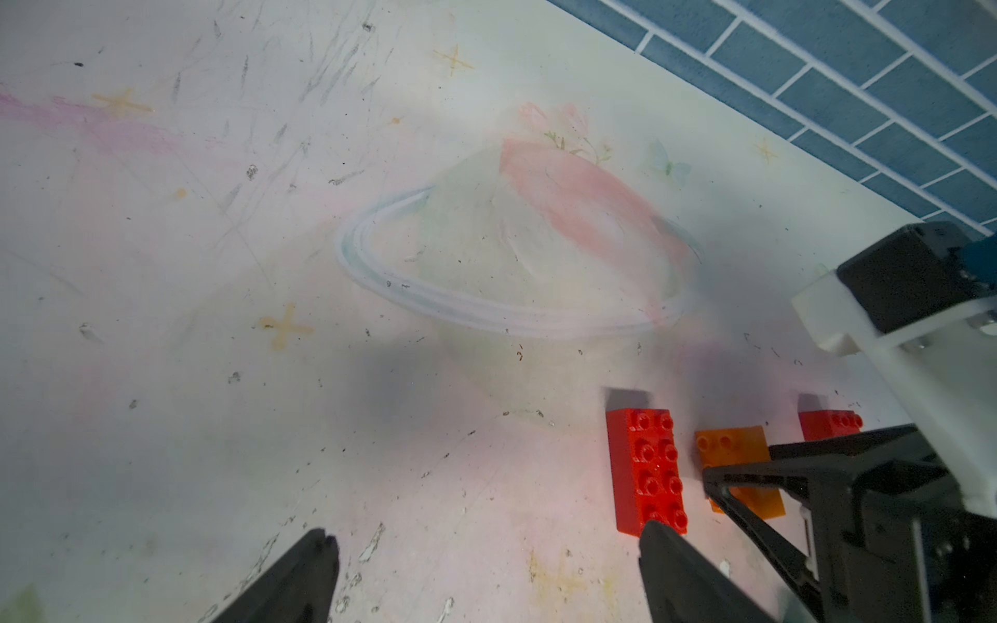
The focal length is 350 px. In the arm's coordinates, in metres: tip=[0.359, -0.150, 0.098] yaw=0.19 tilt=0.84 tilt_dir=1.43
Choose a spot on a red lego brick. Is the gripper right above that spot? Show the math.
Red lego brick: pixel (642, 439)
Where the gripper would land: (427, 497)
Error right in the picture ≈ 0.116 m
Error up in the picture ≈ 0.026 m
Picture right, in the arm's axes = (cos(yaw), sin(yaw)) = (cos(0.19), sin(0.19)) = (0.982, 0.189)
Picture up, in the arm's axes = (-sin(yaw), cos(yaw)) = (-0.189, 0.982)
Move = error right × picture right + error up × picture up = 0.116 × (0.982, 0.189) + 0.026 × (-0.189, 0.982) = (0.109, 0.047) m
Goal = tip + move = (0.359, -0.150) + (0.109, 0.047) = (0.468, -0.103) m
Length of the move = √(0.109² + 0.047²) = 0.119 m
Lined up (within 0.02 m)? 0.119 ≥ 0.02, so no
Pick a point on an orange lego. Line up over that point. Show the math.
Orange lego: pixel (728, 446)
Where the gripper would land: (427, 497)
Error right in the picture ≈ 0.183 m
Error up in the picture ≈ 0.023 m
Picture right, in the arm's axes = (cos(yaw), sin(yaw)) = (cos(0.19), sin(0.19)) = (0.982, 0.189)
Picture up, in the arm's axes = (-sin(yaw), cos(yaw)) = (-0.189, 0.982)
Move = error right × picture right + error up × picture up = 0.183 × (0.982, 0.189) + 0.023 × (-0.189, 0.982) = (0.175, 0.057) m
Goal = tip + move = (0.359, -0.150) + (0.175, 0.057) = (0.534, -0.093) m
Length of the move = √(0.175² + 0.057²) = 0.184 m
Lined up before moving (within 0.02 m)? 0.184 ≥ 0.02, so no
